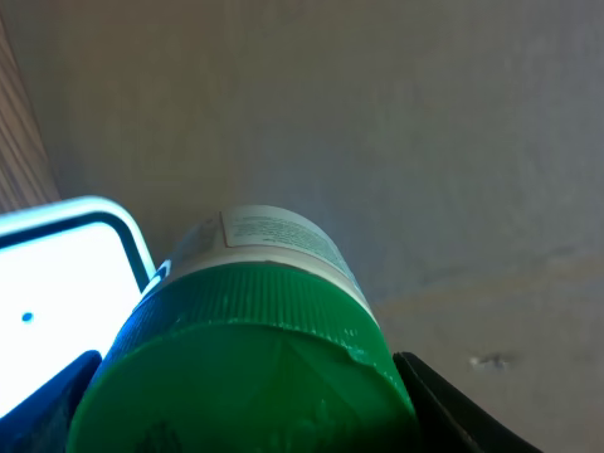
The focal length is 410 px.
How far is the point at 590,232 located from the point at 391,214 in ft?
0.266

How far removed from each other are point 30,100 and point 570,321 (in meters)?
0.337

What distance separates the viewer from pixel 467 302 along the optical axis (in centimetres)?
20.2

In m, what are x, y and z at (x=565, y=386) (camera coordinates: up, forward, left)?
(-0.071, 0.193, -0.116)

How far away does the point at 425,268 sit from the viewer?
0.207m

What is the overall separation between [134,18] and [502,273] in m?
0.256

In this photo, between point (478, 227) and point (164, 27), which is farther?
point (164, 27)

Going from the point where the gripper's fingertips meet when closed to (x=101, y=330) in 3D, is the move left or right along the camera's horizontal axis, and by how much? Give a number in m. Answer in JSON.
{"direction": "left", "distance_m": 0.076}

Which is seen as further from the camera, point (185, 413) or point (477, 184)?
point (477, 184)

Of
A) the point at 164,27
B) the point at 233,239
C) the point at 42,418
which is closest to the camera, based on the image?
the point at 42,418

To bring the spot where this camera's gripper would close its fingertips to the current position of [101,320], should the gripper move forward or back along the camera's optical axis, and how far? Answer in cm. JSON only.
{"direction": "forward", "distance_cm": 7.4}

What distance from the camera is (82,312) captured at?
0.534ft

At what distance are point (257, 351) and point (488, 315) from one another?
0.166 meters

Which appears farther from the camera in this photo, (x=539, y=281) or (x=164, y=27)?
(x=164, y=27)

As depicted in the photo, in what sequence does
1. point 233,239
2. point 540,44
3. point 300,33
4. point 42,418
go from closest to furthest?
point 42,418, point 233,239, point 540,44, point 300,33

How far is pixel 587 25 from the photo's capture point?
179 millimetres

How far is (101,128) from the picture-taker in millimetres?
263

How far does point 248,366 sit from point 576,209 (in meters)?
0.176

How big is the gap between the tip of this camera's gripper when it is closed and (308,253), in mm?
30

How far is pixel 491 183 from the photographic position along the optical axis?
0.636ft

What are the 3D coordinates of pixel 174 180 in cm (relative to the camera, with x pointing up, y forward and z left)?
(2.9, 24.9, 8.0)

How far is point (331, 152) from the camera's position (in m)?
0.216

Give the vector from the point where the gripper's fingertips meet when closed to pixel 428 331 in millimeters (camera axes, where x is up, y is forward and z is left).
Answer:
(-18, 115, -72)

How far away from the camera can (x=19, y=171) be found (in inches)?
9.33

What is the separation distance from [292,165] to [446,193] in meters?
0.079

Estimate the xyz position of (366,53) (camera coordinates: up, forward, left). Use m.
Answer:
(0.086, 0.206, -0.032)

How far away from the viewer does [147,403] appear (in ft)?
0.205
